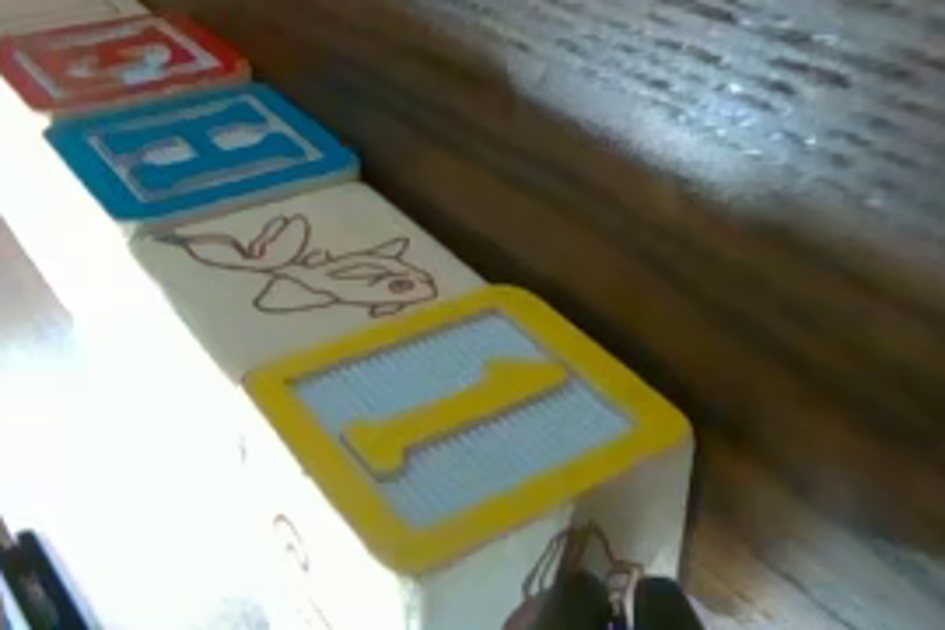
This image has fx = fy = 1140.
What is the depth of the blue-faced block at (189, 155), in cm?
13.5
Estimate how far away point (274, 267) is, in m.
0.123
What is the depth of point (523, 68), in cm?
11.0
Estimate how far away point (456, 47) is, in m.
0.118
